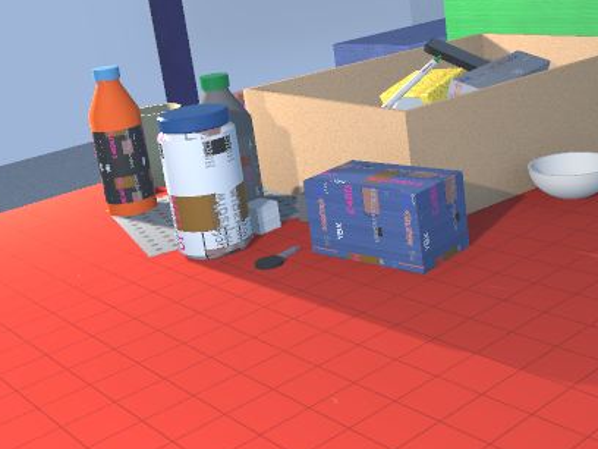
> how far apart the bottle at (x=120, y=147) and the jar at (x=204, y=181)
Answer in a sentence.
distance from the bottle at (x=120, y=147) to the jar at (x=204, y=181) is roughly 22.3 cm
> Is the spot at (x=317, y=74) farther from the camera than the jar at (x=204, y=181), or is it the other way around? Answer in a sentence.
Comparing the jar at (x=204, y=181) and the spot at (x=317, y=74), the more distant object is the spot at (x=317, y=74).
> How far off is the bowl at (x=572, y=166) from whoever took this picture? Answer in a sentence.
The distance from the camera to the bowl at (x=572, y=166) is 92.9 cm.
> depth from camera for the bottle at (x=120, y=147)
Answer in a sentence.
The bottle at (x=120, y=147) has a depth from the camera of 102.5 cm.
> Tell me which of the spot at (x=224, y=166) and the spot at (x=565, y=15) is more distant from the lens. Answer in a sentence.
Of the two, the spot at (x=224, y=166) and the spot at (x=565, y=15), the farther is the spot at (x=565, y=15).
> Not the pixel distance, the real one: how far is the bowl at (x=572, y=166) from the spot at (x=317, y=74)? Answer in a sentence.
The distance of the bowl at (x=572, y=166) from the spot at (x=317, y=74) is about 34.5 cm.
